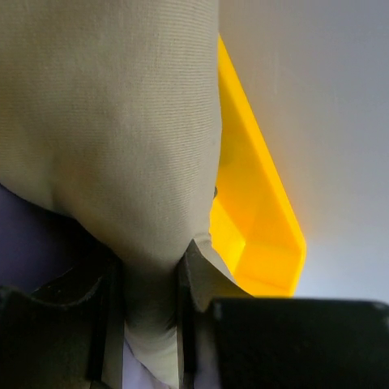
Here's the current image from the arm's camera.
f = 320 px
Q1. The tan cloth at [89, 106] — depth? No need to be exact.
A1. 0.08 meters

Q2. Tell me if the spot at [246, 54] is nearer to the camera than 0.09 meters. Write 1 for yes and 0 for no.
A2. 0

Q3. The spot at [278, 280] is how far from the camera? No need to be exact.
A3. 0.31 meters

